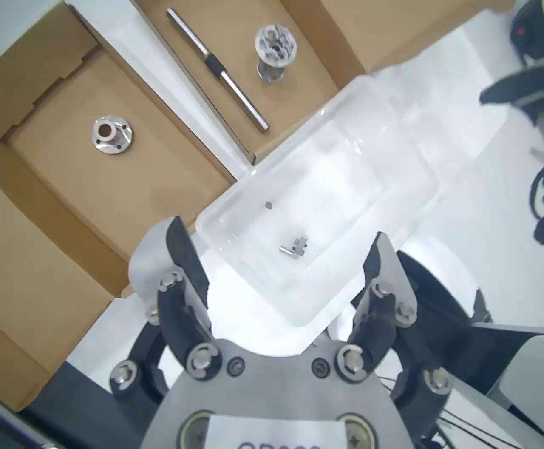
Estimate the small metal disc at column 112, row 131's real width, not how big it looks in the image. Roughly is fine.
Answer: around 6 cm
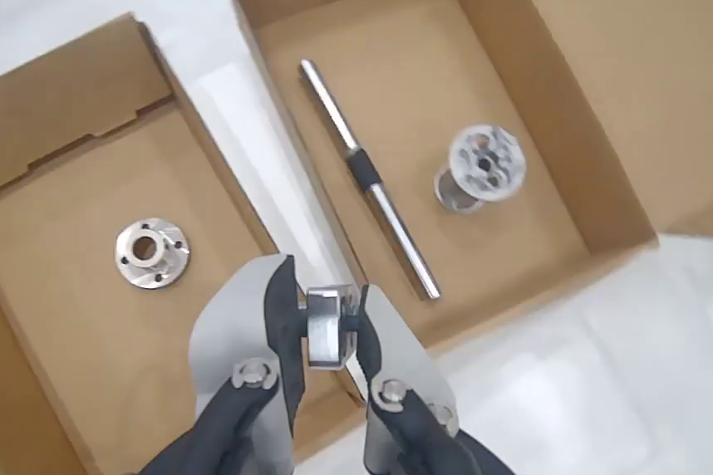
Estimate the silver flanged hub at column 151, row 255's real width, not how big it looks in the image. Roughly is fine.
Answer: around 6 cm
